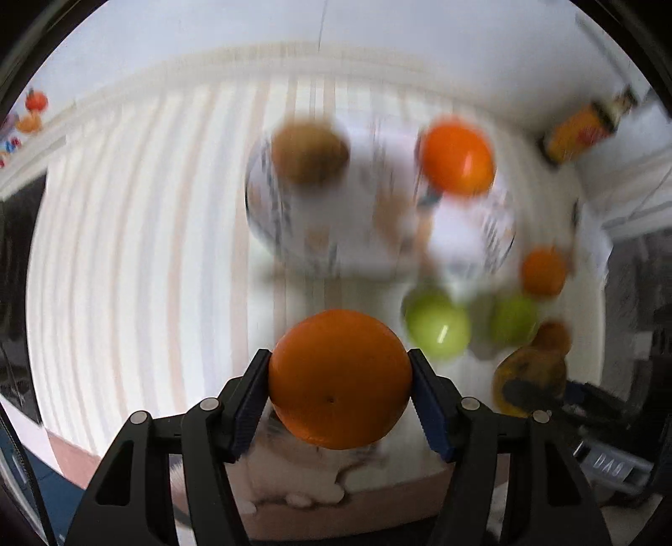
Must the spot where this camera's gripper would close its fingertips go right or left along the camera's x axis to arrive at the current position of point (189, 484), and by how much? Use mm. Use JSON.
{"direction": "left", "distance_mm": 35}

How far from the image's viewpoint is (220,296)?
20.6 cm

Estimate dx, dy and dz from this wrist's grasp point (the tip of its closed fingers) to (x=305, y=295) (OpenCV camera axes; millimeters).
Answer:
(-27, -27, 87)

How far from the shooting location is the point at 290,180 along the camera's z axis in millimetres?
184

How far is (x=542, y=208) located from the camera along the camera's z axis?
0.284m

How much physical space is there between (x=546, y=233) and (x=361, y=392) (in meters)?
0.370

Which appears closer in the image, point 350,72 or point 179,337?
point 179,337

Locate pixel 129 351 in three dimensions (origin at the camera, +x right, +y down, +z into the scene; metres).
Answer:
(-0.202, 0.064, 0.184)

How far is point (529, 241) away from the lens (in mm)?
270

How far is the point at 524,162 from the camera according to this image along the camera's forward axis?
0.952 feet

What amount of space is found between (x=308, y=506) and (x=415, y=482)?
0.117m

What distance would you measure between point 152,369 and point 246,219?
0.553 feet

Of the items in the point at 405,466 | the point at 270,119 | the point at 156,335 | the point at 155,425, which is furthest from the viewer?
the point at 270,119

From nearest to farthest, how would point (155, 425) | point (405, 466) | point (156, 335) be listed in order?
point (155, 425) → point (156, 335) → point (405, 466)

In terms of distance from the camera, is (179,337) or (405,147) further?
(405,147)

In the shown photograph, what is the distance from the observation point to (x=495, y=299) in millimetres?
249

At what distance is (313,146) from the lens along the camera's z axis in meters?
0.166

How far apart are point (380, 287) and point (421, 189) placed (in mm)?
111

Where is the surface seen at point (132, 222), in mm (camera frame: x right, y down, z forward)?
(-212, -65, 197)

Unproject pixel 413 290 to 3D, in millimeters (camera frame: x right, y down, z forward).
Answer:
(70, 4, 233)

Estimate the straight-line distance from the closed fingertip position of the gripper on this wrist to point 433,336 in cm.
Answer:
9.0

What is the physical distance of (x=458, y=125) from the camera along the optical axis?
0.179 m

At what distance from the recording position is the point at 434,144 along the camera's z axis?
191 millimetres

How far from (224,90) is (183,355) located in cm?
30.5

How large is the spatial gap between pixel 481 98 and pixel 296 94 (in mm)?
260

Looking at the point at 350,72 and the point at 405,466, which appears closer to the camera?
the point at 405,466

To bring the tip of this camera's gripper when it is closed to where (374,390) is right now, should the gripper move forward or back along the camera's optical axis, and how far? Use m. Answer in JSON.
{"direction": "back", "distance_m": 0.043}
